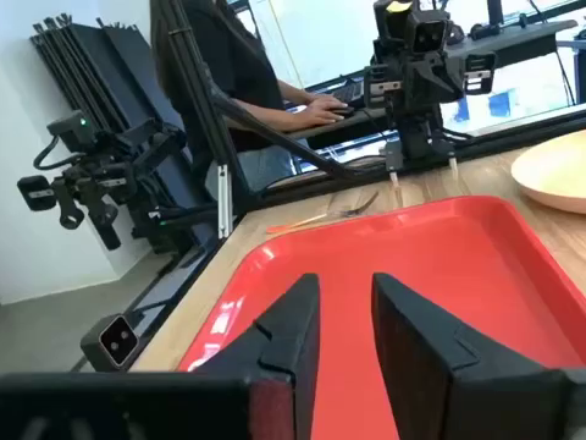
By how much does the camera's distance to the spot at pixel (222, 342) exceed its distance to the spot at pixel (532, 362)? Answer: 0.376 metres
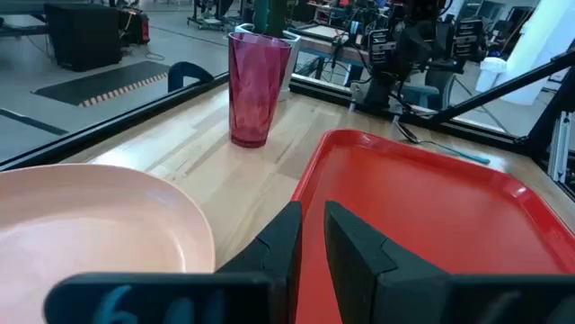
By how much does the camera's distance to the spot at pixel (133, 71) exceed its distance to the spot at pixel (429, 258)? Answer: 2.812 metres
